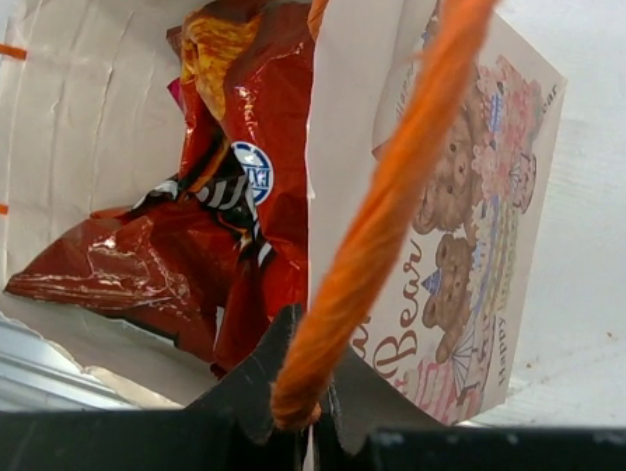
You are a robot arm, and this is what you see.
viewer distance to pixel (87, 234) (centimeters) = 24.3
distance from camera to pixel (21, 178) (centimeters) = 24.3
d(pixel (17, 49), pixel (164, 58)) (centimeters) = 7.0
pixel (17, 49) or pixel (164, 58) in front = pixel (17, 49)
measured depth of pixel (219, 236) (centimeters) = 24.6
